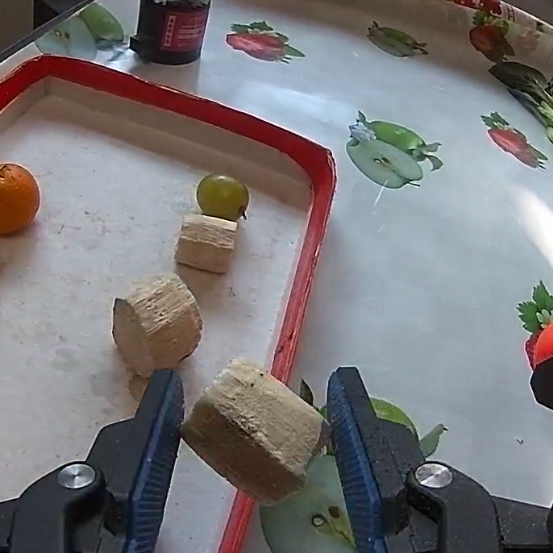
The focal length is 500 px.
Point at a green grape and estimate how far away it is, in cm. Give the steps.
Location: (222, 195)
Opposite edges: (197, 190), (248, 203)
Size in the image = √((248 - 197)² + (203 - 190)²) = 53 px
Real size ≈ 2.7 cm
Distance = focal length · real size / size in the image = 500 · 2.7 / 53 = 25.5 cm
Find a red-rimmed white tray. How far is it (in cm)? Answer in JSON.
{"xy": [20, 388], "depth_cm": 18.0}
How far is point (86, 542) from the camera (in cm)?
6.5
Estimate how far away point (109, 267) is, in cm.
23.1
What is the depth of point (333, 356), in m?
0.23
